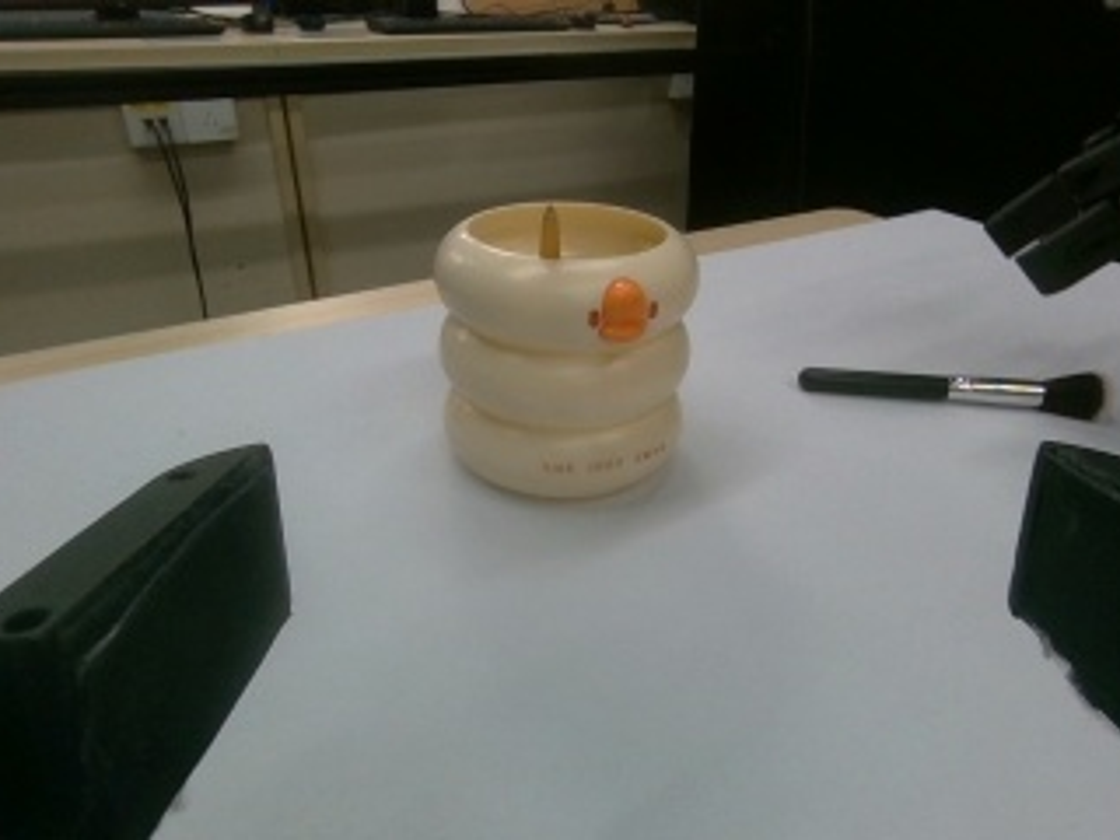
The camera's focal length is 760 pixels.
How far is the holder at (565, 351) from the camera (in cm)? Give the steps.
Actual size ~ 9.5 cm
Edge pixels: (442, 351), (687, 351)
Size in pixels = 687 - 442 = 245 px
Depth = focal length * actual size / size in pixels = 760 * 9.5 / 245 = 29.5 cm
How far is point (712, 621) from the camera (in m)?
0.254
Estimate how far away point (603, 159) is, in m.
1.792
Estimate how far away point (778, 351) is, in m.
0.435
